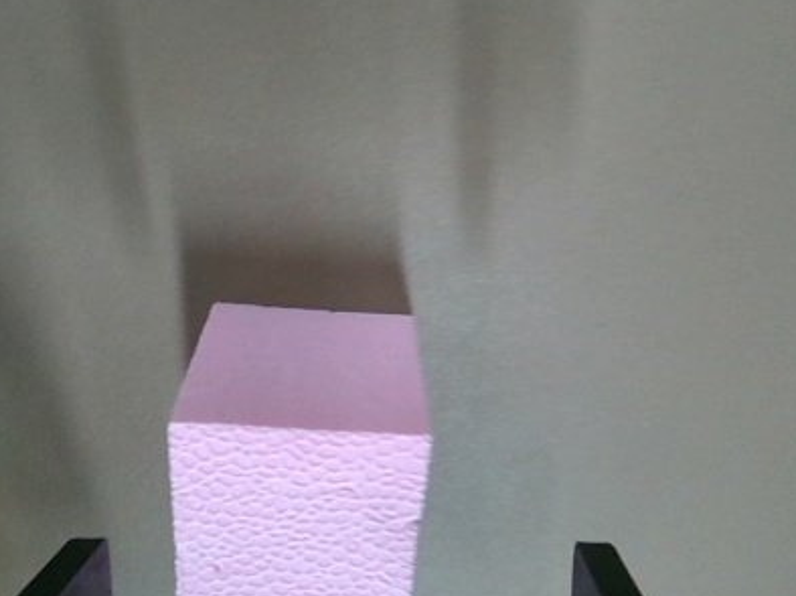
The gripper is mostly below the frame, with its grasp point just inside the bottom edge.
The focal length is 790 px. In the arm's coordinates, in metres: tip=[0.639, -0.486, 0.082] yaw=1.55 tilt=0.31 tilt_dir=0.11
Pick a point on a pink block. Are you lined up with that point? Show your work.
Pink block: pixel (300, 418)
Spot straight below the gripper: (343, 507)
Offset right in the picture ≈ -0.008 m
Offset up in the picture ≈ 0.023 m
Picture right, in the arm's axes = (cos(yaw), sin(yaw)) = (cos(1.55), sin(1.55)) = (0.021, 1.000)
Picture up, in the arm's axes = (-sin(yaw), cos(yaw)) = (-1.000, 0.021)
Move = offset right × picture right + offset up × picture up = -0.008 × (0.021, 1.000) + 0.023 × (-1.000, 0.021) = (-0.023, -0.008) m
New position = tip + move = (0.639, -0.486) + (-0.023, -0.008) = (0.616, -0.494) m
Length of the move = √((-0.023)² + (-0.008)²) = 0.024 m
Lined up (within 0.02 m)? 0.024 ≥ 0.02, so no
